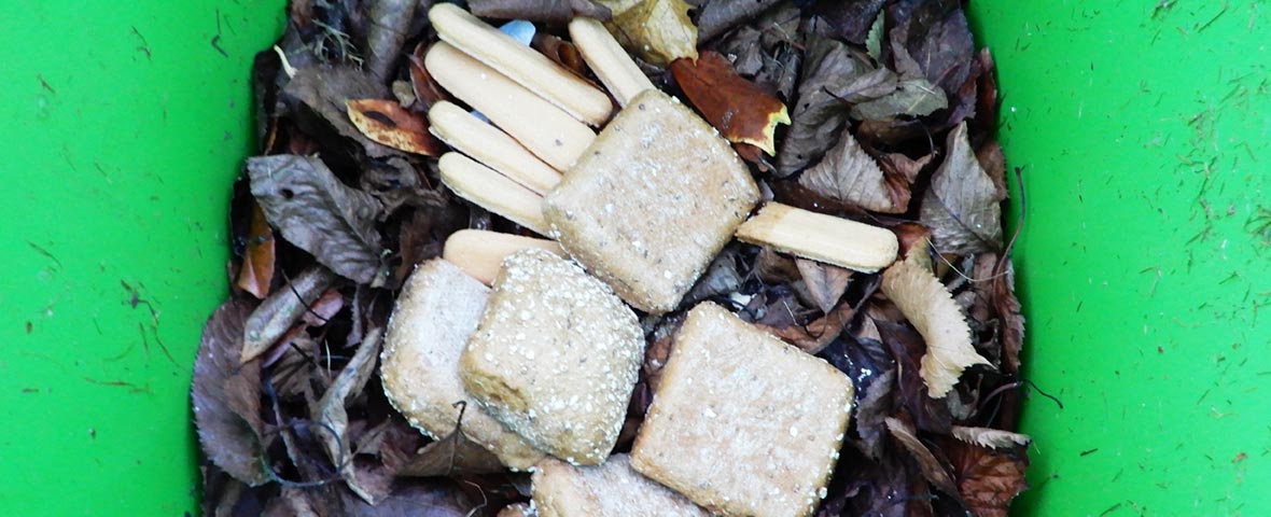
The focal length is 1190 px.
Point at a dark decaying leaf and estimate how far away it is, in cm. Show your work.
Location: (228, 396)
Opposite edges: (220, 306), (239, 480)
Size in the image = √((239 - 220)² + (480 - 306)²) = 175 px
Actual size ≈ 8.9 cm
Distance from the camera = focal length × actual size / size in the image = 1190 × 8.9 / 175 = 60.5 cm
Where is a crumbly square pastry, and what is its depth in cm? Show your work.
Location: (652, 203)
Opposite edges: (604, 278), (700, 119)
Size in the image = √((700 - 604)² + (278 - 119)²) = 186 px
Actual size ≈ 10.1 cm
Distance from the camera = focal length × actual size / size in the image = 1190 × 10.1 / 186 = 64.6 cm
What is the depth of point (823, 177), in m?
0.672
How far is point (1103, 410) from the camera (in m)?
0.555
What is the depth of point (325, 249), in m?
0.643
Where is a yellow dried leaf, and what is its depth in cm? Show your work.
Location: (933, 324)
Opposite edges: (903, 262), (955, 382)
Size in the image = √((955 - 903)² + (382 - 262)²) = 131 px
Actual size ≈ 6.8 cm
Distance from the camera = focal length × actual size / size in the image = 1190 × 6.8 / 131 = 61.8 cm
